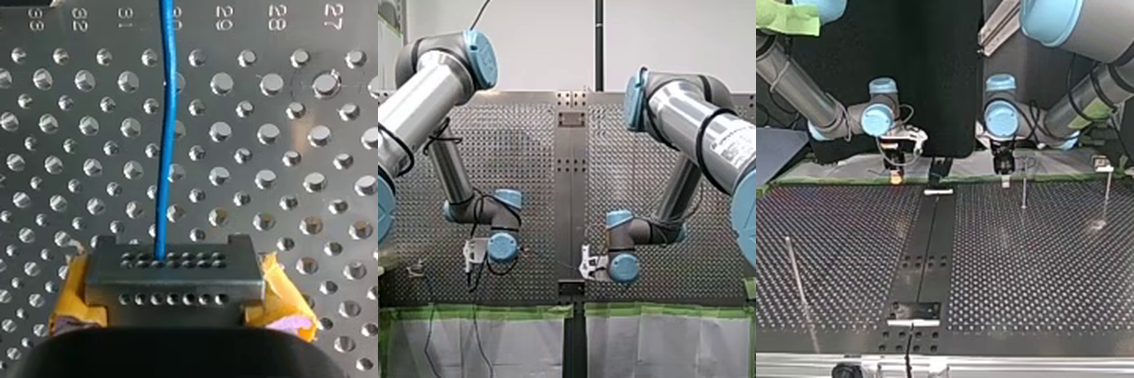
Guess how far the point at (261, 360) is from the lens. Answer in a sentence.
The camera is separated from the point at (261, 360) by 7.7 cm.
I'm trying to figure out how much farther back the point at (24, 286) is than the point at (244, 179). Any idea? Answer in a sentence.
The depth gap between the point at (244, 179) and the farther point at (24, 286) is 5.0 cm.
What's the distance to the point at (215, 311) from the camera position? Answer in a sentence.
From the viewpoint of this photo, the point at (215, 311) is 11.6 cm away.
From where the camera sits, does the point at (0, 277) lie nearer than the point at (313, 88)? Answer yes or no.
No.
